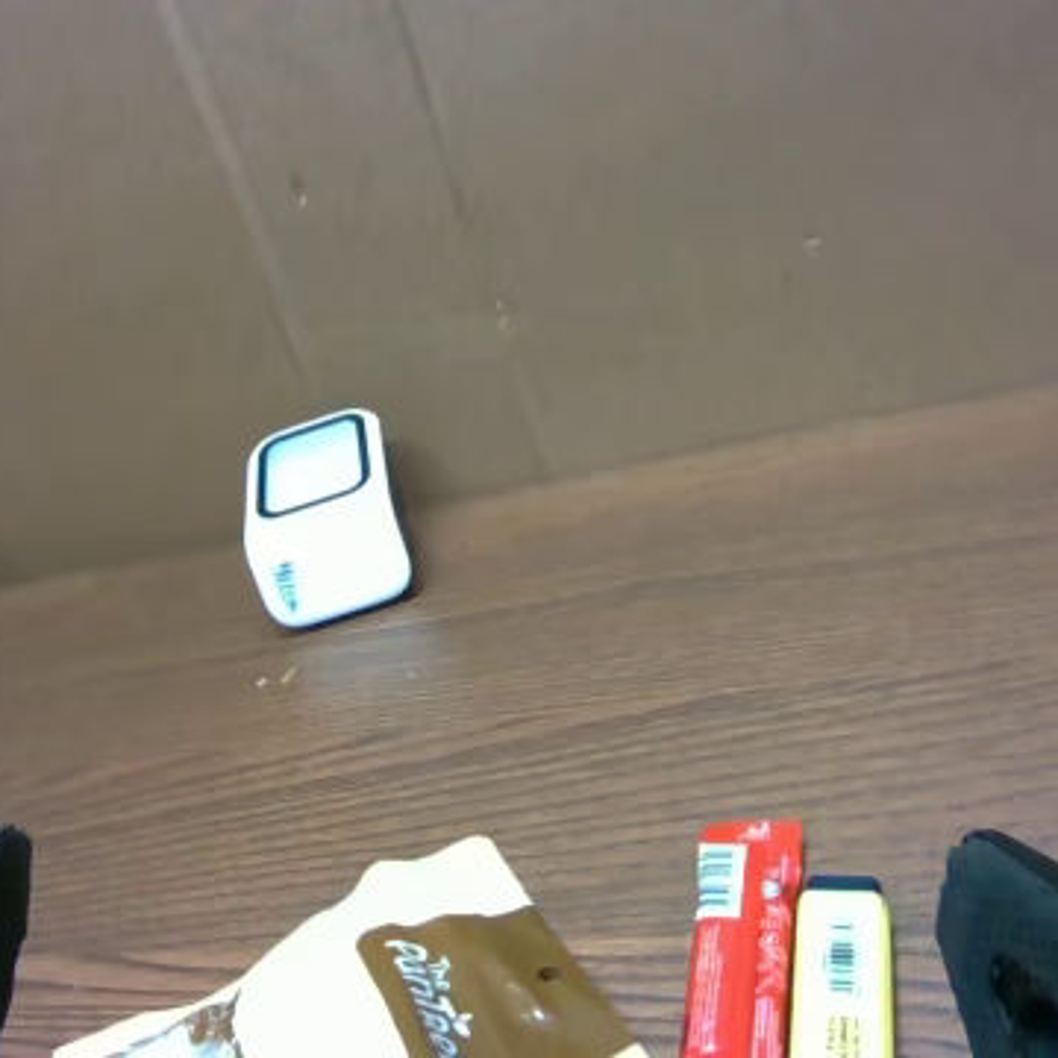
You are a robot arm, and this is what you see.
For this image, determine the depth of the bag. (in mm)
Answer:
Its depth is about 286 mm.
How wide does the hand have to open to take the scanner (mm)?
Answer:
It measures about 90 mm.
Please tell me the depth of the scanner as seen from the camera. (in mm)
Answer:
The scanner sits about 538 mm away.
